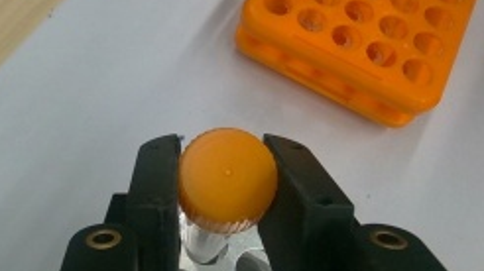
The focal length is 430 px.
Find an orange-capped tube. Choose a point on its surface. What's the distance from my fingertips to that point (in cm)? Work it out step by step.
Where the fingertips would meet: pixel (217, 171), depth ≈ 11.4 cm
Orange-capped tube: pixel (227, 189), depth ≈ 8.3 cm
Ahead = object depth - fingertip depth = 8.3 - 11.4 = -3.1 cm
Right of the fingertips ≈ -0.1 cm
Down from the fingertips ≈ 0.2 cm
Distance = sqrt(ahead^2 + right^2 + down^2) = sqrt((-3.1)^2 + (-0.1)^2 + 0.2^2) = 3.1 cm
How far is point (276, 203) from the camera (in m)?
0.088
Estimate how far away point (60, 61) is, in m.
0.285
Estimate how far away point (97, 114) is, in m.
0.273
